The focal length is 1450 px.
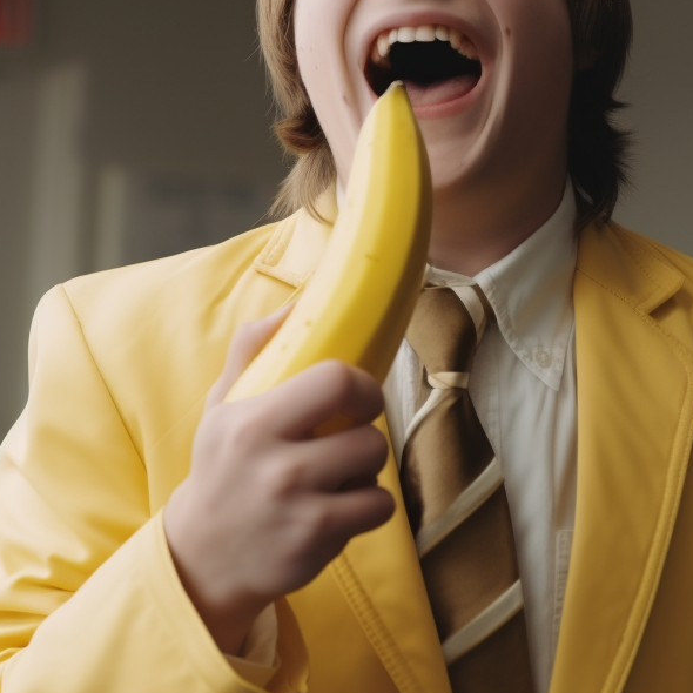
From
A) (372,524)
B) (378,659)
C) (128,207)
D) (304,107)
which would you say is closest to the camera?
(372,524)

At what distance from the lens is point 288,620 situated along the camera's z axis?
896 mm

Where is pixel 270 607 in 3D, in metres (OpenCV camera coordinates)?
(-0.05, 0.16, 0.91)

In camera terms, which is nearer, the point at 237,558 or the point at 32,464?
the point at 237,558

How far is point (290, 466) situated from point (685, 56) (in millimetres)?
5347

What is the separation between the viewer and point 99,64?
5.34m

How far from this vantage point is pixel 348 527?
782mm

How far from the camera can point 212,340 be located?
41.7 inches

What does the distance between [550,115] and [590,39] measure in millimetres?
124

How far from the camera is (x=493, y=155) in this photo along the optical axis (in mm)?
1055

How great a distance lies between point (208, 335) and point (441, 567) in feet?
0.78

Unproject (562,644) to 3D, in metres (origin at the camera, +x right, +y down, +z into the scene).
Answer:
(0.15, 0.21, 1.01)

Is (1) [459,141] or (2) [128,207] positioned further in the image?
(2) [128,207]

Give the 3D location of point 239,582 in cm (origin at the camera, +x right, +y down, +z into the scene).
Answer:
(-6, 13, 81)

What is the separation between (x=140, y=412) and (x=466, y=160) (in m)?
0.29

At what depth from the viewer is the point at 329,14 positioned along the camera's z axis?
1.06 m

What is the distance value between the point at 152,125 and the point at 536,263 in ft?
14.9

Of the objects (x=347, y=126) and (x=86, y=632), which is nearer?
(x=86, y=632)

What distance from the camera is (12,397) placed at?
5.32m

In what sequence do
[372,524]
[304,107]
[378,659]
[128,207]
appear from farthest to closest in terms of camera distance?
1. [128,207]
2. [304,107]
3. [378,659]
4. [372,524]

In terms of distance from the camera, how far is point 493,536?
1.03 m

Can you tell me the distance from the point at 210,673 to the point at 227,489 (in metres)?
0.11

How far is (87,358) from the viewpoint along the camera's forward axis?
1.04 metres
